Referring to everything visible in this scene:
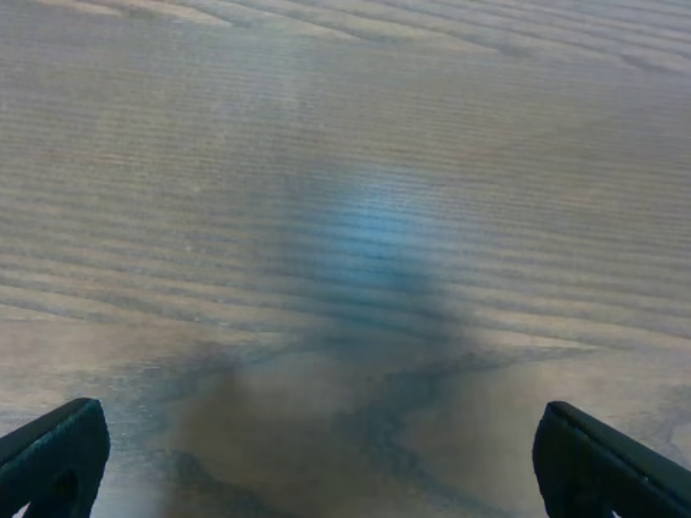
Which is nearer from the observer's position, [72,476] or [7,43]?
[72,476]

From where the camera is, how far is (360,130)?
237 mm

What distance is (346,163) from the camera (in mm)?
225

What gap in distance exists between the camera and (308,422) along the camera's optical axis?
0.551 ft

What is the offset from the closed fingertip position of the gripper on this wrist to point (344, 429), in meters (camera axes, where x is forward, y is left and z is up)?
(0.074, -0.006, -0.028)

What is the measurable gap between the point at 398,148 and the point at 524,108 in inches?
3.26

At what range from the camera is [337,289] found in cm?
19.4

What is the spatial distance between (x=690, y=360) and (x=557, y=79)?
16.6cm

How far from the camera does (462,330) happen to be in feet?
0.638

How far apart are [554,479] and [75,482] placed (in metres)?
0.089

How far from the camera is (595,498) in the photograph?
8.0cm

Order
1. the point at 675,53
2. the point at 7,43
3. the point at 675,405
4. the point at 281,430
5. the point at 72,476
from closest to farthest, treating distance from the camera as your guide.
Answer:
the point at 72,476, the point at 281,430, the point at 675,405, the point at 7,43, the point at 675,53

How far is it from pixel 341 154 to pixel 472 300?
9.2 centimetres

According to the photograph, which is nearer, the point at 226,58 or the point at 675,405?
the point at 675,405

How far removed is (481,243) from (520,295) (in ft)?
0.093

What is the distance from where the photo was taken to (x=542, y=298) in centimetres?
20.8

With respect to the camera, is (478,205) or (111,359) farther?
(478,205)

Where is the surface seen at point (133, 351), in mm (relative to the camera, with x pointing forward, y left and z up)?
(169, 79, -34)

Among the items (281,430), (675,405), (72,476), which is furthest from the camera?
(675,405)

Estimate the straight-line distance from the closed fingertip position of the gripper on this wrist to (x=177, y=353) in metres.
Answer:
0.095

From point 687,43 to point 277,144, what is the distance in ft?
0.936

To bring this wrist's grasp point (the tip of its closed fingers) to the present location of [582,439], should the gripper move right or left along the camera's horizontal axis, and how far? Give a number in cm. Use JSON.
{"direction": "right", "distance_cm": 4.7}

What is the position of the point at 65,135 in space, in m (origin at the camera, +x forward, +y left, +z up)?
(0.208, 0.130, 0.057)

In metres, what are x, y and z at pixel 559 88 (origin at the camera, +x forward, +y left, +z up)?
(0.275, -0.123, 0.098)

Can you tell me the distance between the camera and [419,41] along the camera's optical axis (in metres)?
0.277

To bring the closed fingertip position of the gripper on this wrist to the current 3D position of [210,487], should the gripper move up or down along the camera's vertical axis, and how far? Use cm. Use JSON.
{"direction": "down", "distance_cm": 4.2}

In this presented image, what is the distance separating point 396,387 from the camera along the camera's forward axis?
179 mm
